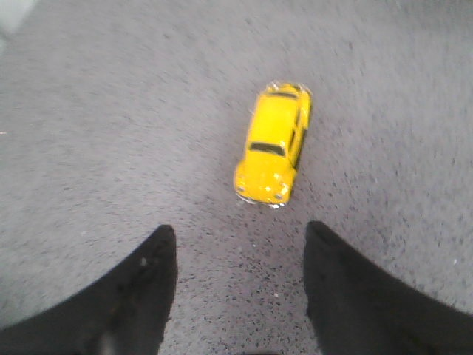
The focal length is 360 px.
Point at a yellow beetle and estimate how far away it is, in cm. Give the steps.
Position in the image: (267, 170)
Edge pixels: (257, 202), (292, 83)
Size in pixels = sqrt((292 - 257)^2 + (202 - 83)^2) = 124 px
True size: about 10.4 cm
Depth = focal length * true size / size in pixels = 360 * 10.4 / 124 = 30.2 cm
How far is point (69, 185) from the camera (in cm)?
35.7
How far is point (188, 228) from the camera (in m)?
0.316
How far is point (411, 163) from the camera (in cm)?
29.8
